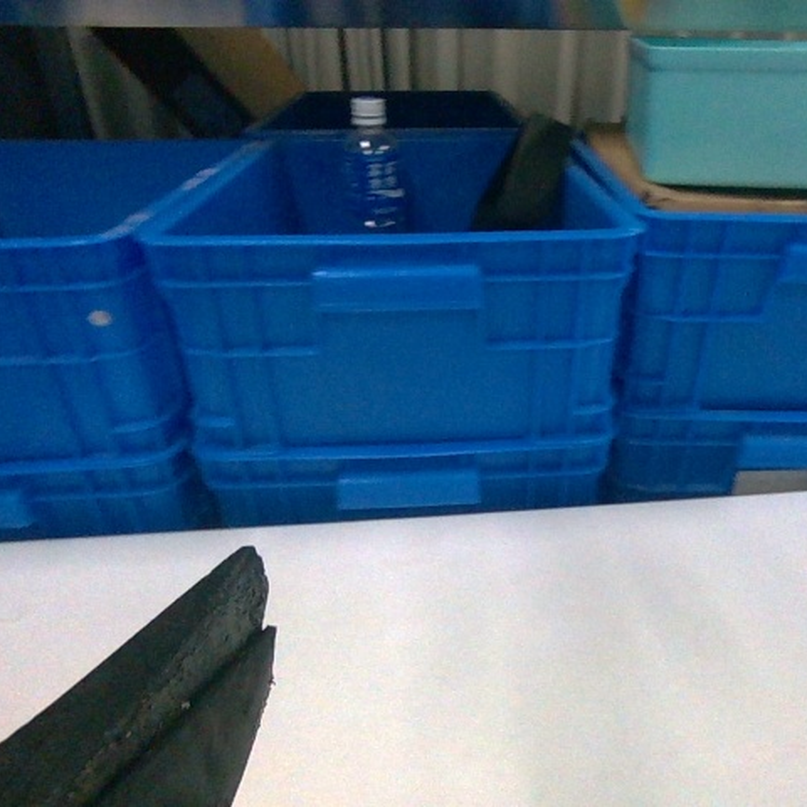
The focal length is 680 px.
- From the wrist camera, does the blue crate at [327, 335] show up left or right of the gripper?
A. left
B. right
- A
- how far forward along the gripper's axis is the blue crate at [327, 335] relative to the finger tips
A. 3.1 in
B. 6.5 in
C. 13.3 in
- C
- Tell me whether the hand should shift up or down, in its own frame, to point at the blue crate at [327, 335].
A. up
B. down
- B
